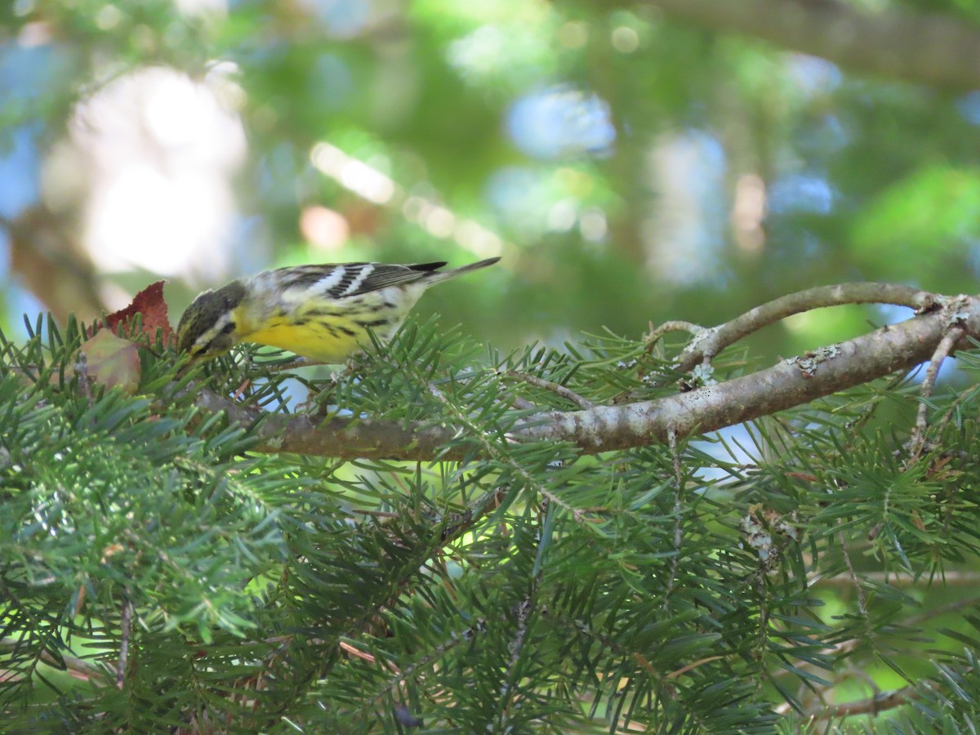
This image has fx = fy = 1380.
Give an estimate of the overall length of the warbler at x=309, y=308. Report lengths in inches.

4.4 inches

